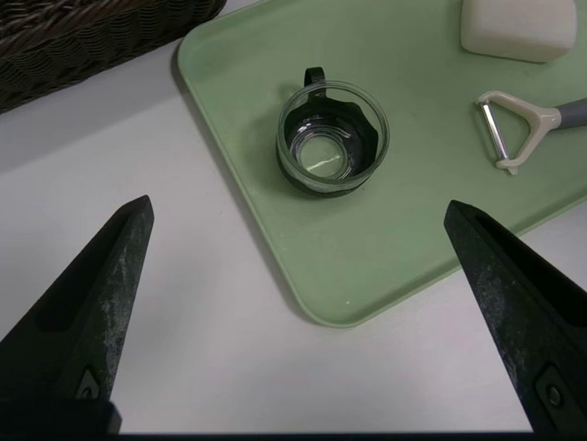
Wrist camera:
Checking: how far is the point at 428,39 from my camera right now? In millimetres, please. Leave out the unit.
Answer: 351
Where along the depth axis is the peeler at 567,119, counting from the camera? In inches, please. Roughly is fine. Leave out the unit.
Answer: 13
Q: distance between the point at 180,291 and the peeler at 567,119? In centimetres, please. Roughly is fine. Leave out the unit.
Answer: 33
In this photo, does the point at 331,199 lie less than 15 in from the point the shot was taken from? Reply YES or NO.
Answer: YES
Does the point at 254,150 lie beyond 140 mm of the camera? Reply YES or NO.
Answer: YES
